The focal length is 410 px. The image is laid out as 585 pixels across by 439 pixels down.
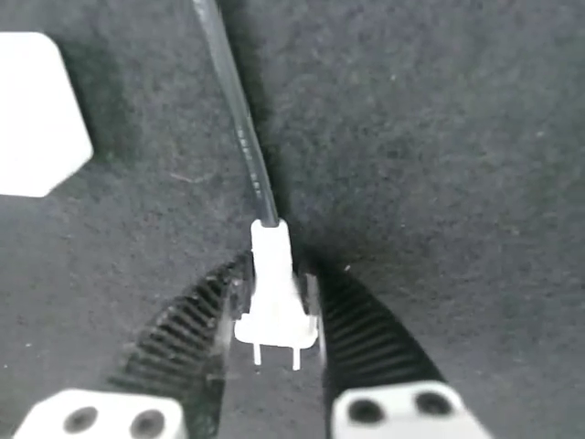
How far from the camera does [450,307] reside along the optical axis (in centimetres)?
12.0

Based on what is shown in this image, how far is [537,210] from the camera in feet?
0.323

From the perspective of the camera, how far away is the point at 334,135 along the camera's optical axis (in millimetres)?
93

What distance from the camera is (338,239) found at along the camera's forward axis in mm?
110

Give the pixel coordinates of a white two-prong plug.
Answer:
(273, 316)

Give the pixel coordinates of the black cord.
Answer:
(238, 127)

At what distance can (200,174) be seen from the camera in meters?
0.103

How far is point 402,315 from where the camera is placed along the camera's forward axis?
125 millimetres

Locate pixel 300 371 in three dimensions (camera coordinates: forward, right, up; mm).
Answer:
(148, 5, -56)

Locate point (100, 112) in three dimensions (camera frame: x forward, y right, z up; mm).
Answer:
(96, -43, 23)

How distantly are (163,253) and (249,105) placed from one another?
5.4cm

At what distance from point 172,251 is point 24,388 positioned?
0.117 metres

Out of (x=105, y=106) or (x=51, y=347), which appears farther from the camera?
(x=51, y=347)

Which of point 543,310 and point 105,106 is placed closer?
point 105,106

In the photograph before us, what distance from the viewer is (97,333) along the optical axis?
14.7 cm

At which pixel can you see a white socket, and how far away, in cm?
(36, 114), 8.4 cm

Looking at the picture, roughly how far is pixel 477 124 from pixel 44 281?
133 millimetres

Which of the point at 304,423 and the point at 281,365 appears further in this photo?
the point at 304,423

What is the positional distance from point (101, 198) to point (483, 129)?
95mm

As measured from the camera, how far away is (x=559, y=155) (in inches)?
3.54
